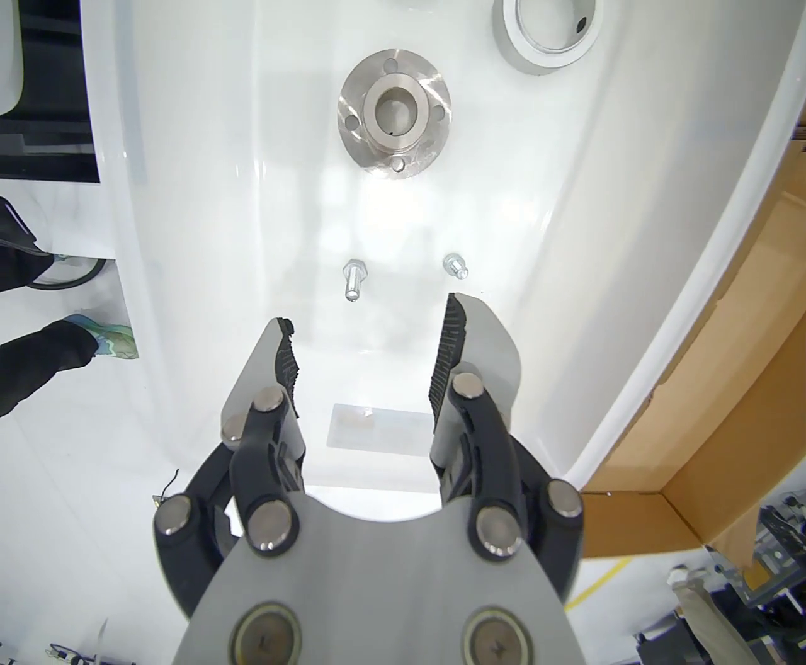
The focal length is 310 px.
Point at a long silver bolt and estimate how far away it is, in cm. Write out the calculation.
Location: (354, 271)
Edge pixels: (353, 258), (357, 298)
Size in the image = √((357 − 353)² + (298 − 258)²) = 40 px
Physical size ≈ 2.5 cm
Depth = focal length × physical size ÷ size in the image = 310 × 2.5 ÷ 40 = 19.4 cm
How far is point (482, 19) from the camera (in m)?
0.133
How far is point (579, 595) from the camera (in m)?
2.194
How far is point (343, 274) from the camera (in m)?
0.189
